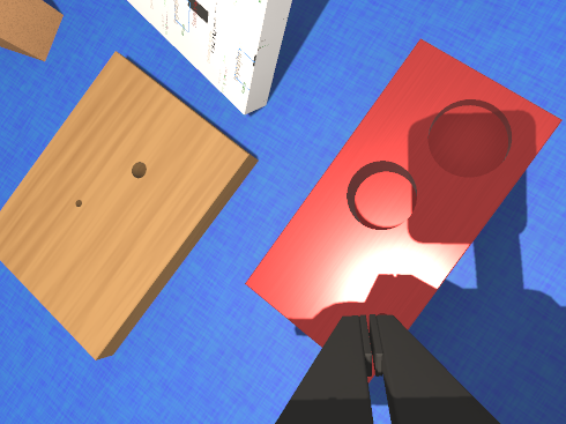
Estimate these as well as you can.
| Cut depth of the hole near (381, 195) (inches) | 1 |
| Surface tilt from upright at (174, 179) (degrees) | 90 |
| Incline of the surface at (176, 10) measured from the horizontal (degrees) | 49 |
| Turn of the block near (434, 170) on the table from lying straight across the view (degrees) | 53 |
